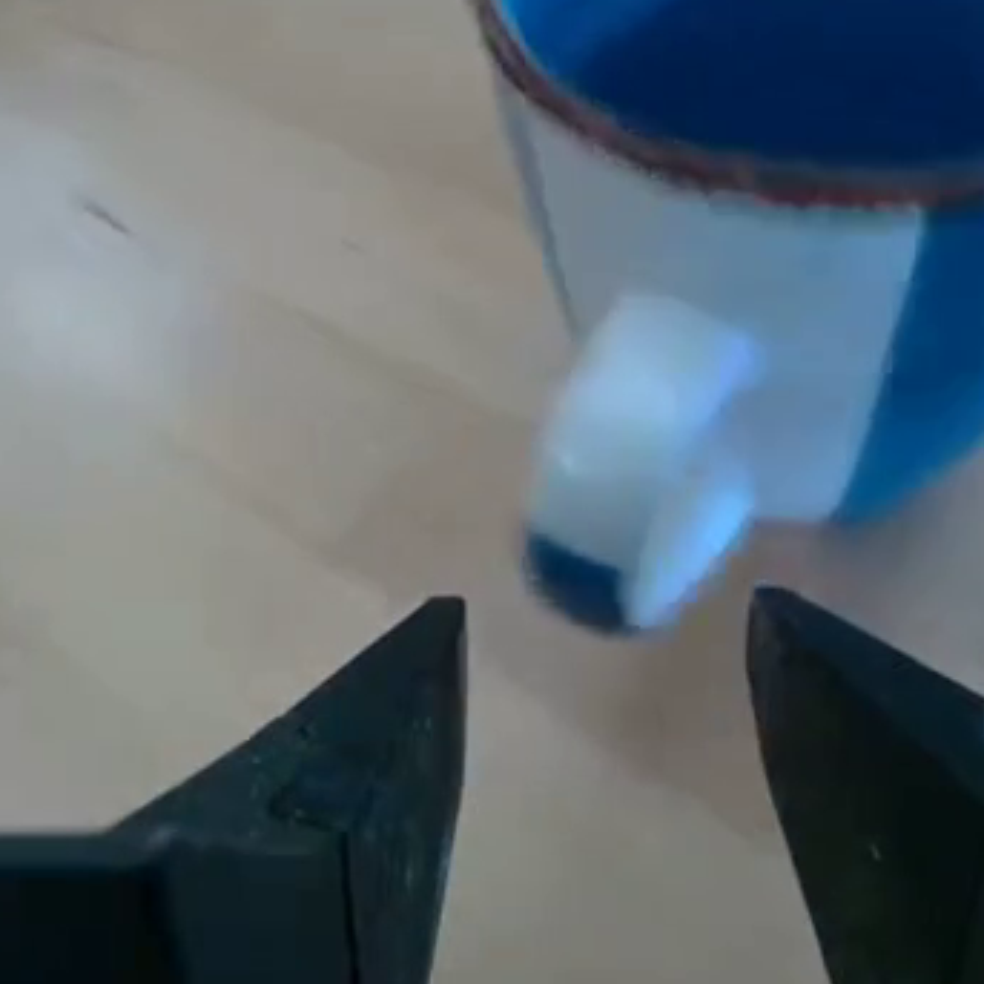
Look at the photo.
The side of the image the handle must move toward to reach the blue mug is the right.
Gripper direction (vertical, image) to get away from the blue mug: down.
